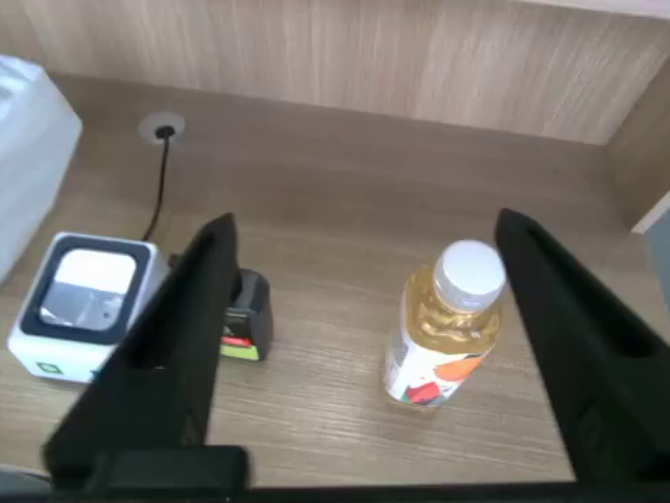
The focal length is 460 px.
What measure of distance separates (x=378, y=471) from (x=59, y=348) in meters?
0.274

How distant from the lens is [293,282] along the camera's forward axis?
46.5 cm

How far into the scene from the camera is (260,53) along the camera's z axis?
0.548 metres

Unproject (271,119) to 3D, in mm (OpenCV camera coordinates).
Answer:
(-85, -177, 599)

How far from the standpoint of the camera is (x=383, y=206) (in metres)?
0.533

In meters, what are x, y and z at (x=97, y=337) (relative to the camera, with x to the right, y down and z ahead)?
(-0.188, 0.068, 0.351)

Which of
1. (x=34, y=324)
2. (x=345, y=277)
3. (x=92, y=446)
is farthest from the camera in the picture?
(x=345, y=277)

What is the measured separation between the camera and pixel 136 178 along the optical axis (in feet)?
1.717

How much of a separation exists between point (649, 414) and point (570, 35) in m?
0.544

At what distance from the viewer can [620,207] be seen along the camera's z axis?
0.562 m

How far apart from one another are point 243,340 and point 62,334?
0.464 ft

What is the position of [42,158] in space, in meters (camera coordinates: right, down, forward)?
(-0.296, -0.094, 0.447)

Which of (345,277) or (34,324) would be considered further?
(345,277)

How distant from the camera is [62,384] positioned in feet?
1.251

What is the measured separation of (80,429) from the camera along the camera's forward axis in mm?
68

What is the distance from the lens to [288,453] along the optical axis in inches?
14.69

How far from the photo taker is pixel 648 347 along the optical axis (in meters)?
0.081

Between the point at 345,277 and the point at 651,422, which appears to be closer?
the point at 651,422

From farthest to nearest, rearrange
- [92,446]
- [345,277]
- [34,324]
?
[345,277] → [34,324] → [92,446]

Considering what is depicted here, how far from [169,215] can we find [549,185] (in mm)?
467

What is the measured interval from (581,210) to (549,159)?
0.085 metres

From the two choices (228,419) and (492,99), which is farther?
(492,99)

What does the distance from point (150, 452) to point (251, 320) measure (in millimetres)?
286
